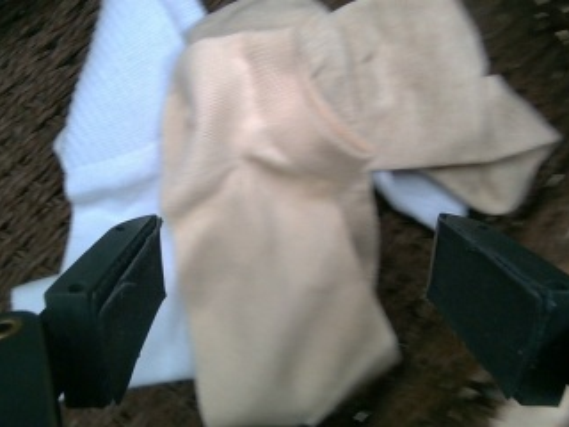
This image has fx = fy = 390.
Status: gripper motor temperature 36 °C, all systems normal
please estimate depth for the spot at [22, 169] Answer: 16.2 centimeters
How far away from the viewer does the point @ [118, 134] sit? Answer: 15.0 centimeters
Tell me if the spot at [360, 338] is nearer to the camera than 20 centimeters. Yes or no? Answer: yes
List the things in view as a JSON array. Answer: ["beige socks", "white sock", "black gripper jaws", "dark brown textured surface"]
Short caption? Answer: Socks between gripper jaws
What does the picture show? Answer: A blurry close-up of beige and white socks piled on a dark brown, textured surface, with a black gripper's jaws on either side.
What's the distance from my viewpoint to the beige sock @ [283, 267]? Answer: 15.8 centimeters
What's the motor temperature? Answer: 36 °C
